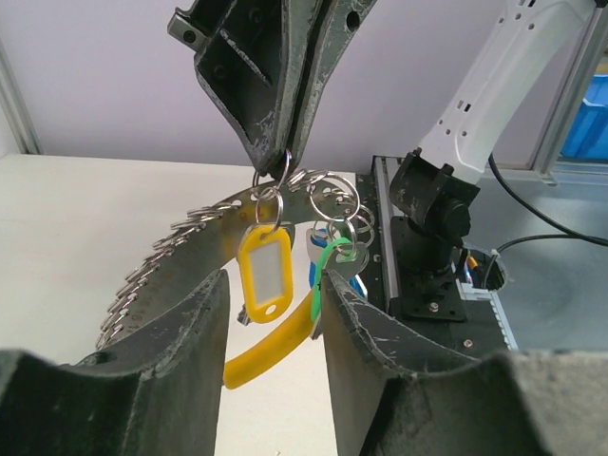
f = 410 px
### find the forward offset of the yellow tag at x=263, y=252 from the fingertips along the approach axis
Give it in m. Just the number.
0.016

